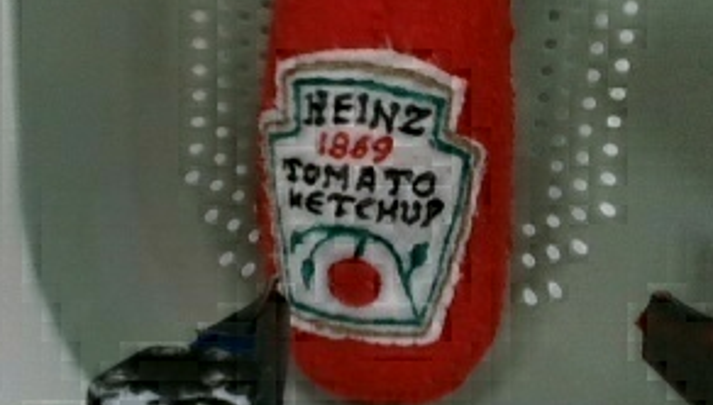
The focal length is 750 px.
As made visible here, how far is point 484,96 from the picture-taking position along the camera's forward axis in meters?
0.17

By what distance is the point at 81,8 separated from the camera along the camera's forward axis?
19.8 centimetres

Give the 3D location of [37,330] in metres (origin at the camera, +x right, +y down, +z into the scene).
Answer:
(-0.093, 0.037, 0.217)

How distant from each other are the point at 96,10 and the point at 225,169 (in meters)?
0.06

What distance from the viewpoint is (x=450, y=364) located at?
19.4 cm

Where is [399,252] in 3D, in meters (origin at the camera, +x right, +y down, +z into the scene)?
(0.010, 0.012, 0.180)

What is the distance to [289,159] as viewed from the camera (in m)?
0.17

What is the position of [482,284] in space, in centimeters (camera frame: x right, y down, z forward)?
(3.1, 2.0, 19.0)

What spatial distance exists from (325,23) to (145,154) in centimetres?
7.3

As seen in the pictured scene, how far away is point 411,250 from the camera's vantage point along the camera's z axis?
0.591 ft

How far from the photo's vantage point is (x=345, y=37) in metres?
0.17

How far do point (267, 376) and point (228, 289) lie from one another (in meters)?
0.10

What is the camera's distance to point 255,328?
134 millimetres

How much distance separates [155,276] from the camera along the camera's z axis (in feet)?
0.70

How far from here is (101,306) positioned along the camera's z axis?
0.691ft

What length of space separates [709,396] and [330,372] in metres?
0.09

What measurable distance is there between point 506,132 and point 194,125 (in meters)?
0.09
